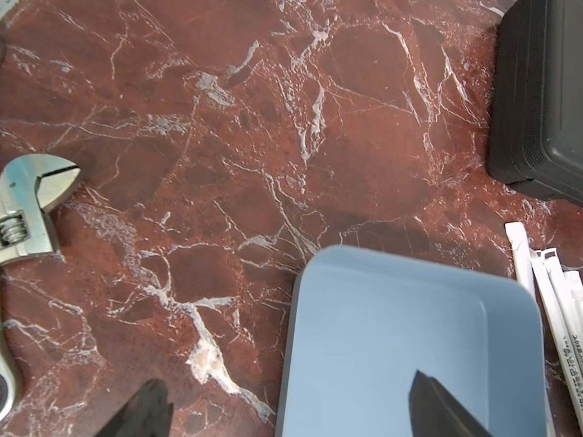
In this image, the depth of the adjustable wrench @ [14, 231] is roughly 18 centimetres.
The arm's lateral step to align the jaws with the adjustable wrench @ [14, 231] is 15 centimetres left.
